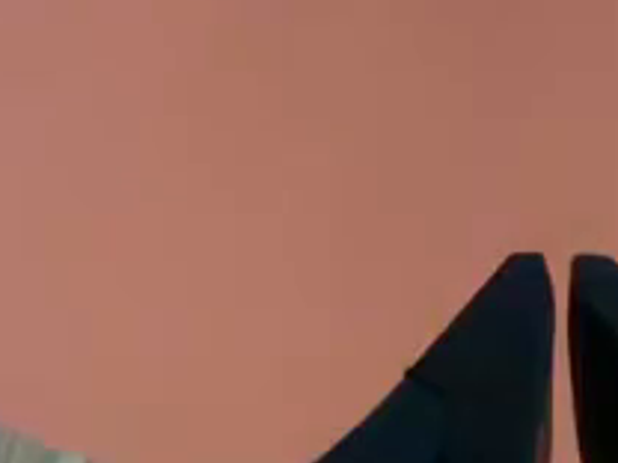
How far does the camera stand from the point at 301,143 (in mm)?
269

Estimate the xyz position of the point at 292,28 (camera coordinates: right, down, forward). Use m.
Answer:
(-0.004, -0.056, 0.266)

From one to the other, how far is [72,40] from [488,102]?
11.7cm

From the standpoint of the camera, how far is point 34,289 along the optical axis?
0.287m

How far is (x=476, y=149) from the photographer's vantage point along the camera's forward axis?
0.851ft

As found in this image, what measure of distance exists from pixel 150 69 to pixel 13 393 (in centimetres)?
9.8

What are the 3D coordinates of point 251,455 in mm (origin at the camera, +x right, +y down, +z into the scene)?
(-14, 61, 278)

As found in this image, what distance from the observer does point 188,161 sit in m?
0.275

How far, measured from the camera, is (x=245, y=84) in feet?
0.887

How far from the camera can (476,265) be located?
0.262 meters

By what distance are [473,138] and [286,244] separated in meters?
0.059

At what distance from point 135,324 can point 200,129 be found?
2.25 inches

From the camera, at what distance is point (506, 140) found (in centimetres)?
25.7

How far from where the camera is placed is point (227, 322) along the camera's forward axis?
27.7cm

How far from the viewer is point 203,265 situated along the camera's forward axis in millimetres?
277

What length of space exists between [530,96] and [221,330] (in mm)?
107

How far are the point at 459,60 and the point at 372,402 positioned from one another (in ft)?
0.317

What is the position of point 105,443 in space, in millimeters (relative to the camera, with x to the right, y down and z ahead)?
(-54, 58, 286)
